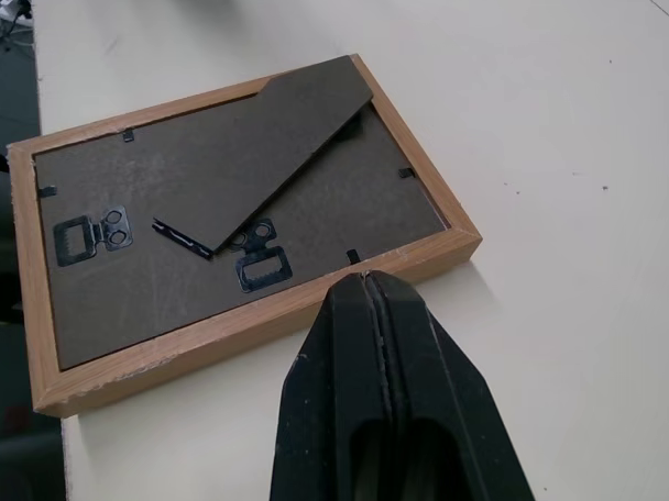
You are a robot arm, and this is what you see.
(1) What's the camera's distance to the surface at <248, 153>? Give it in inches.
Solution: 7.3 in.
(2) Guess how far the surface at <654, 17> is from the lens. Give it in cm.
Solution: 28.8 cm.
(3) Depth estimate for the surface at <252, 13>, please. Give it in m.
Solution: 0.281 m.
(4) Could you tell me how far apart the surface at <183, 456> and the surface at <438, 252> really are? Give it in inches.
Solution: 4.8 in.
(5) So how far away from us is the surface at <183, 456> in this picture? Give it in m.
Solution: 0.153 m.
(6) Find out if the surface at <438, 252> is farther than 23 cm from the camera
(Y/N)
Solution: N.
